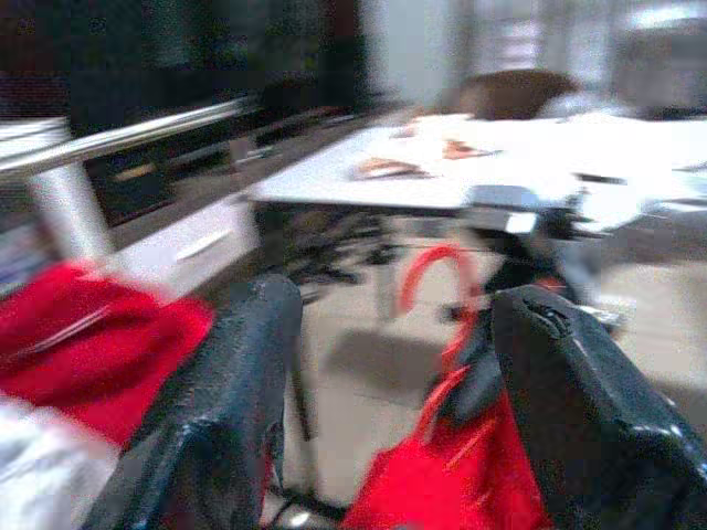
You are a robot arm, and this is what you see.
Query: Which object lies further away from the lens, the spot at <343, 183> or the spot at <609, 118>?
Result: The spot at <609, 118> is further away.
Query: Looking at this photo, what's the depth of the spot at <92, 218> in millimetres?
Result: 1015 millimeters from the camera.
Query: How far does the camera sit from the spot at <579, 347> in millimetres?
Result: Maybe 70 millimeters.
